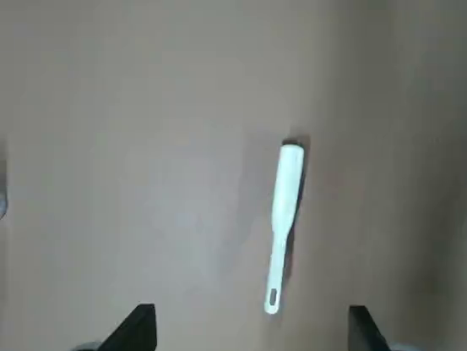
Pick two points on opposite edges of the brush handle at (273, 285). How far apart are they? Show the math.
Real size ≈ 12.8 cm
Edges: (270, 314), (280, 235)
Size in the image = sqrt((280 - 270)^2 + (314 - 235)^2) = 80 px
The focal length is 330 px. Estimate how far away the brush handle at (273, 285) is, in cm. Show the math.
Depth = focal length * real size / size in the image = 330 * 12.8 / 80 = 52.8 cm
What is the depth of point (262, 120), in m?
0.565
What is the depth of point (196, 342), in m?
0.638
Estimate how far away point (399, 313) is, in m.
0.628
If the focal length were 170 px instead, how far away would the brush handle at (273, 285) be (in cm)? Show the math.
Depth = focal length * real size / size in the image = 170 * 12.8 / 80 = 27.2 cm
